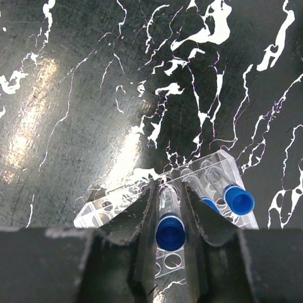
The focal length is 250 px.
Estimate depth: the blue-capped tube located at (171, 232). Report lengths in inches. 4.1 inches.
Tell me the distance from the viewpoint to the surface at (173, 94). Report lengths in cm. 20.6 centimetres.
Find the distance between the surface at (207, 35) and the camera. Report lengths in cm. 19.6 centimetres.
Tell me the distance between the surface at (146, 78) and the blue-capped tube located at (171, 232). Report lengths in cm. 13.9 centimetres.
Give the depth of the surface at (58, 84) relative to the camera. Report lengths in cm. 20.8 centimetres.
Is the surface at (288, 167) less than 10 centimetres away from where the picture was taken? No.
